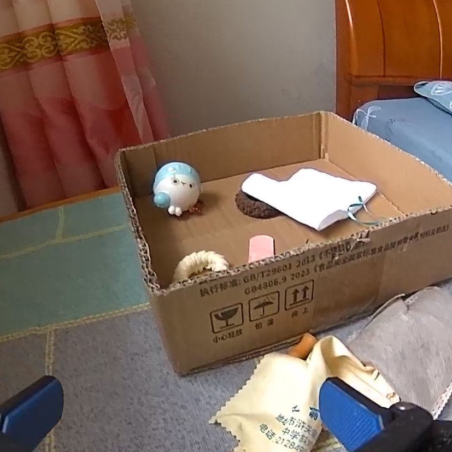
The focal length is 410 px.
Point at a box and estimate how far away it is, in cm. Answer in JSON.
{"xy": [311, 300], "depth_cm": 25.4}
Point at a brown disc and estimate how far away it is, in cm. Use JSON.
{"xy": [253, 205], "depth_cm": 37.1}
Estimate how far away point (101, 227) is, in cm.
42.4
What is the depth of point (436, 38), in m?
0.943
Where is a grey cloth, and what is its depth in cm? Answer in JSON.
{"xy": [420, 350], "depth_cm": 22.6}
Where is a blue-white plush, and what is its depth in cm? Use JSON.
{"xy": [177, 188], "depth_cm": 37.2}
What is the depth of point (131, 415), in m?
0.249
